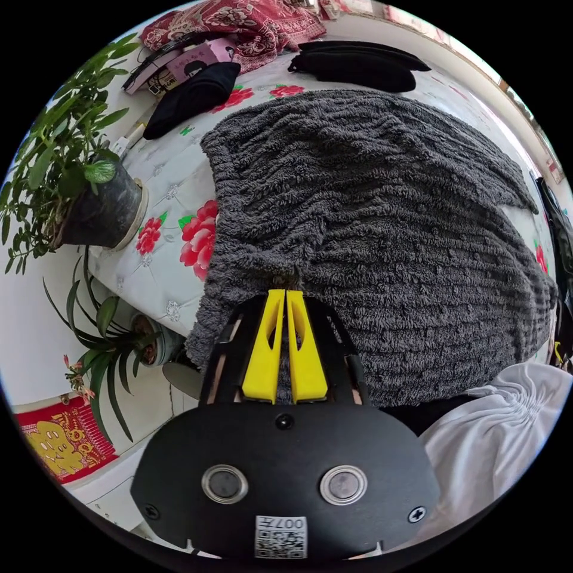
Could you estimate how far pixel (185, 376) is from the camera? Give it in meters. Around 0.597 m
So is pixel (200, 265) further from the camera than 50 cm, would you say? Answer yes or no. No
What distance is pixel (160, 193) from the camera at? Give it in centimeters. Around 24.3 cm
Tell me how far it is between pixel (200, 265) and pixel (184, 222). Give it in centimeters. Around 8.7 cm
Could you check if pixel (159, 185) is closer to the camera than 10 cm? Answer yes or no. No
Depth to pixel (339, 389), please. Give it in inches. Around 2.4 in
